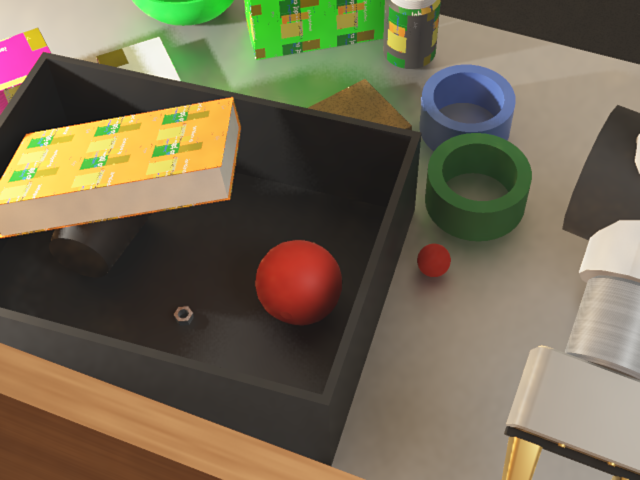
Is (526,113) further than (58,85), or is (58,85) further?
(526,113)

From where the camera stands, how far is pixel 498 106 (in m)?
1.11

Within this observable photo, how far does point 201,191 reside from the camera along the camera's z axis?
86.7 centimetres

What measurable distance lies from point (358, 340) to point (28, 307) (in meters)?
0.34

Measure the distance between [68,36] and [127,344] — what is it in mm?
537

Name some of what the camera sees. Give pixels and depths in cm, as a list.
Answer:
- nut [181, 312]: 98.5 cm

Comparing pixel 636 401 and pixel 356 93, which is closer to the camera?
pixel 636 401

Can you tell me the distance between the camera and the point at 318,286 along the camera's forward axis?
921 millimetres

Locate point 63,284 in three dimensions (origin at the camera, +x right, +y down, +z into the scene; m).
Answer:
(-0.256, 0.044, 1.011)

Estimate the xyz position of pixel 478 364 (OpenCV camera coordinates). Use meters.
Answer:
(0.149, 0.117, 0.951)

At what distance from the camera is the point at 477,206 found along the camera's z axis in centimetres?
100.0

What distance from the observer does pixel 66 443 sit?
42.7 centimetres

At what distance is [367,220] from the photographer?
1050 millimetres

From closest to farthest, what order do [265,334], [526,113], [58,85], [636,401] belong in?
[636,401], [265,334], [58,85], [526,113]

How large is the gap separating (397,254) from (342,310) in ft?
0.26

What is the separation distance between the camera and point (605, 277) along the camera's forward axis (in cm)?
67.7

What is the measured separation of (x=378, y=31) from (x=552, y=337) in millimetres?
441

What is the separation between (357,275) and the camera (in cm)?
101.0
